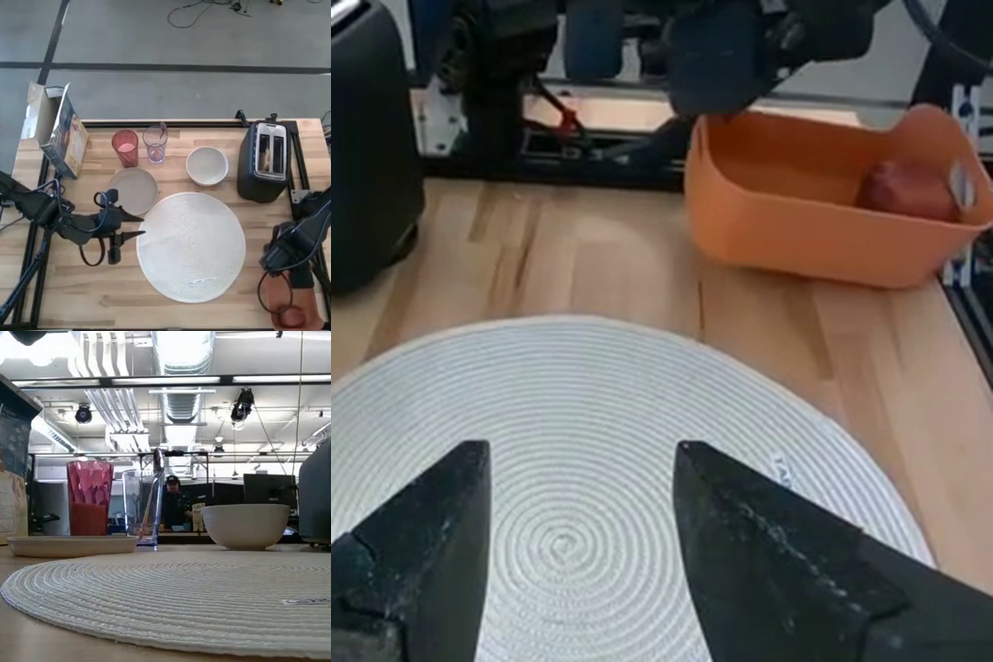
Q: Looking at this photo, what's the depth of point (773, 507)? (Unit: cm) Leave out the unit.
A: 8.5
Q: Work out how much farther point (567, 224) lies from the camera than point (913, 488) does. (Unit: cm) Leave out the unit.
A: 15.4
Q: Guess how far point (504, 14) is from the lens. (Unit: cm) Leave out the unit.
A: 53.8
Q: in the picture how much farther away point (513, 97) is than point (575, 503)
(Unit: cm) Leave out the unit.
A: 21.0
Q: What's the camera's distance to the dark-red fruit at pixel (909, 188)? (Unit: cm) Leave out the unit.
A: 59.3
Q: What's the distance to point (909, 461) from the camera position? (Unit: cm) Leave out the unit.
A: 45.3
